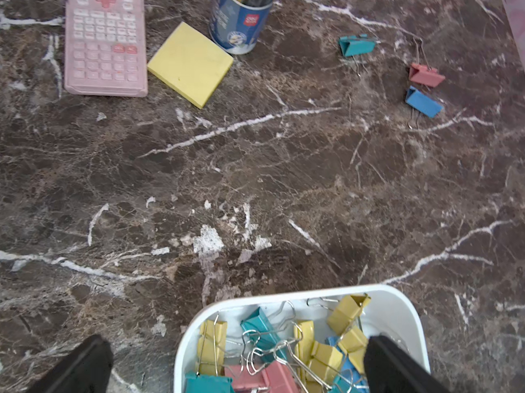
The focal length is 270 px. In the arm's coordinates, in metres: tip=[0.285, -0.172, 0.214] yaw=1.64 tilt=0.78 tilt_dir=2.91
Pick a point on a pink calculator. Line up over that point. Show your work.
Pink calculator: pixel (104, 6)
Going straight down, the gripper lands at: (183, 299)
Error right in the image ≈ -0.102 m
Error up in the image ≈ 0.295 m
Image right, in the arm's axes = (cos(yaw), sin(yaw)) = (cos(1.64), sin(1.64)) = (-0.069, 0.998)
Image up, in the arm's axes = (-sin(yaw), cos(yaw)) = (-0.998, -0.069)
Move = error right × image right + error up × image up = -0.102 × (-0.069, 0.998) + 0.295 × (-0.998, -0.069) = (-0.287, -0.122) m
New position = tip + move = (0.285, -0.172) + (-0.287, -0.122) = (-0.002, -0.294) m
Length of the move = √((-0.287)² + (-0.122)²) = 0.312 m
Lined up already (within 0.02 m)? 0.312 ≥ 0.02, so no
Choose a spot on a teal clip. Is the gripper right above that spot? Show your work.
Teal clip: pixel (355, 45)
Going straight down, the gripper lands at: (183, 299)
Error right in the image ≈ 0.228 m
Error up in the image ≈ 0.320 m
Image right, in the arm's axes = (cos(yaw), sin(yaw)) = (cos(1.64), sin(1.64)) = (-0.069, 0.998)
Image up, in the arm's axes = (-sin(yaw), cos(yaw)) = (-0.998, -0.069)
Move = error right × image right + error up × image up = 0.228 × (-0.069, 0.998) + 0.320 × (-0.998, -0.069) = (-0.335, 0.205) m
New position = tip + move = (0.285, -0.172) + (-0.335, 0.205) = (-0.050, 0.033) m
Length of the move = √((-0.335)² + 0.205²) = 0.393 m
Lined up (within 0.02 m)? 0.393 ≥ 0.02, so no
